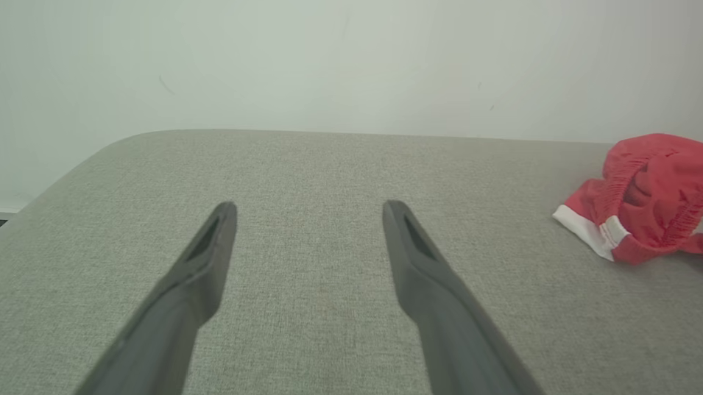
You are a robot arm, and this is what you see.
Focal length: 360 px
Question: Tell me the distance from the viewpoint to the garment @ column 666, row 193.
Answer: Roughly 27.4 centimeters.

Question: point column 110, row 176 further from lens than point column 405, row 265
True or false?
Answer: true

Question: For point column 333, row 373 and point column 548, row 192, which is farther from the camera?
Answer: It's point column 548, row 192.

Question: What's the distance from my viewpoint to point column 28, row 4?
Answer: 51.9 centimeters.

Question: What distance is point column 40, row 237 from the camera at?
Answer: The depth is 27.4 centimeters.

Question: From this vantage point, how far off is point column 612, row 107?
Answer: It's roughly 69.0 centimeters from the lens.

